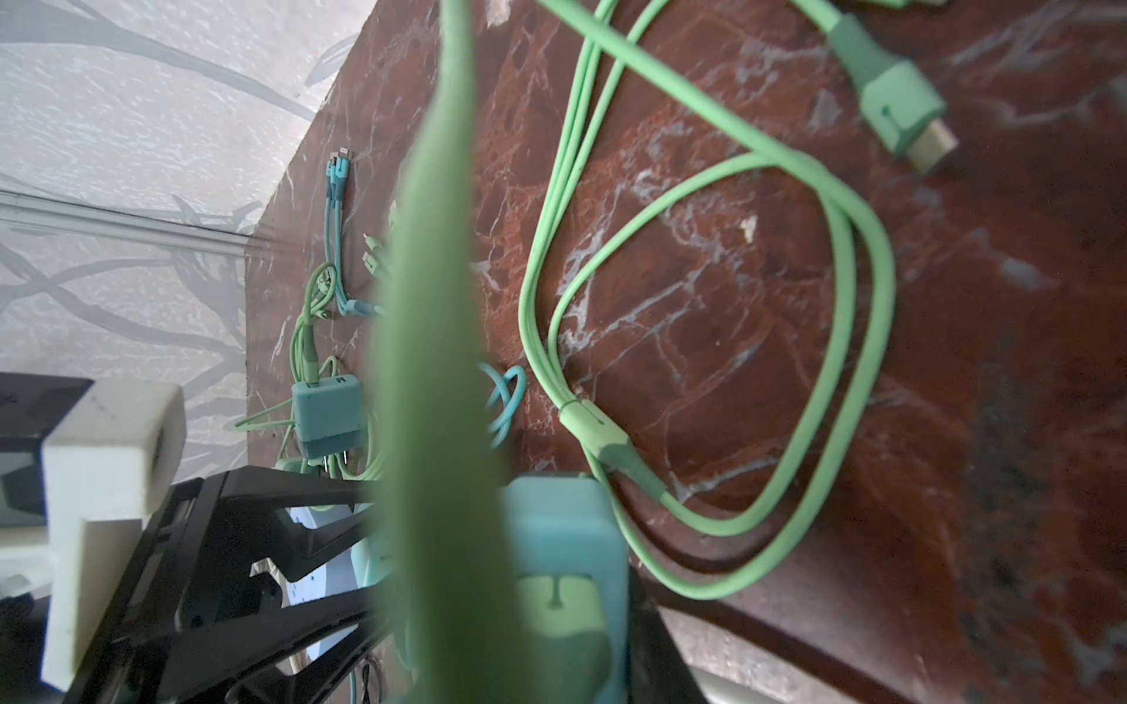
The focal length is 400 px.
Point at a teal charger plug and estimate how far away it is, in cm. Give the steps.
Pixel: (330, 429)
Endpoints: (323, 378), (334, 453)
Span in pixels = sqrt((334 - 323)^2 + (453 - 378)^2) = 76 px
Actual span ≈ 4.9 cm
Distance = focal length * actual span / span in pixels = 400 * 4.9 / 76 = 25.8 cm
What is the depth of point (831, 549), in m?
0.097
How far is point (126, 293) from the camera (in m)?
0.617
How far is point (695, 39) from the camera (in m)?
0.122
